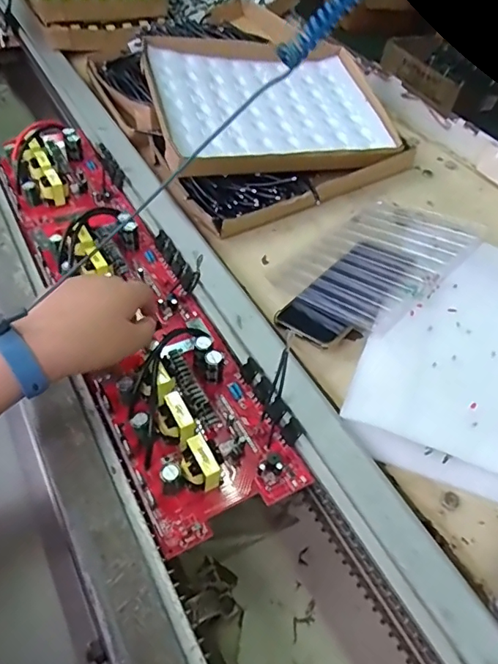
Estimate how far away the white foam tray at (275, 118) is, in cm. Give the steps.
Edges: (161, 106), (381, 117)
Real span ≈ 29.9 cm
Apparent span = √((381 - 161)² + (117 - 106)²) = 220 px
Focal length ≈ 500 px
Distance from the camera = focal length · real span / apparent span = 500 · 29.9 / 220 = 68.0 cm
